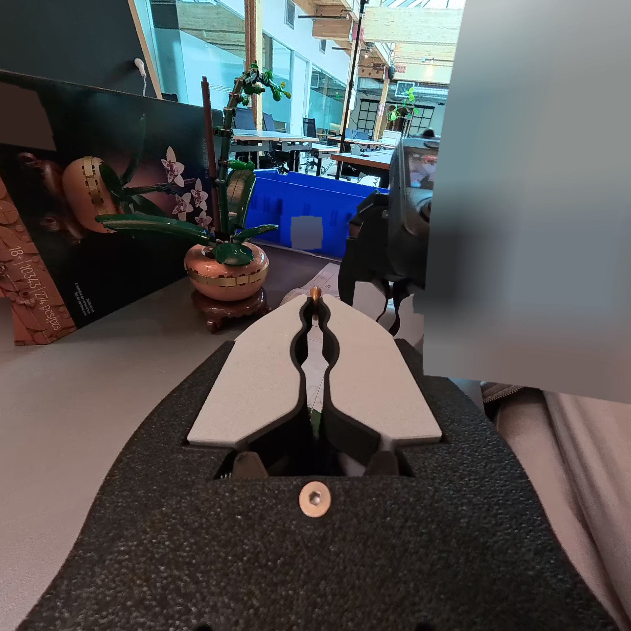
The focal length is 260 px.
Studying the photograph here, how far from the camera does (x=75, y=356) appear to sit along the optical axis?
0.744ft

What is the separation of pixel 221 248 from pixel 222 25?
626.7cm

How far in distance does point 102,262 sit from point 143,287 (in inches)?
2.17

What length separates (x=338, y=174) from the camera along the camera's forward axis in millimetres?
2005

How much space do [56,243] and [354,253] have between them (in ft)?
0.80

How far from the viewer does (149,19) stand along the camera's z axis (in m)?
3.91

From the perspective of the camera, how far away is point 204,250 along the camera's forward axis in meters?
0.26

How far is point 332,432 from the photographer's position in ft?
0.24

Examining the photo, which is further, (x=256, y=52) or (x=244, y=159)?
(x=256, y=52)

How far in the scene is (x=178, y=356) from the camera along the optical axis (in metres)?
0.24

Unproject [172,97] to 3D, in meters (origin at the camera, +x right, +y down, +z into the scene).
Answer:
(-1.412, -2.149, 2.605)

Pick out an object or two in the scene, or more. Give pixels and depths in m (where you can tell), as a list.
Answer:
- blue bin (307, 211)
- lego orchid (223, 191): 0.236 m

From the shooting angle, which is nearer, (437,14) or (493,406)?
(493,406)

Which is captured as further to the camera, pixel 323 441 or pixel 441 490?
pixel 323 441

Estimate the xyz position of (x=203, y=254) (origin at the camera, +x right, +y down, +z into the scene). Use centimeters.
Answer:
(-10.8, -5.9, 25.6)

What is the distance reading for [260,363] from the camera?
8.6 centimetres

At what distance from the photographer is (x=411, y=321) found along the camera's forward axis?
0.21 meters

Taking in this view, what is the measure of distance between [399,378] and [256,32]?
515.4cm
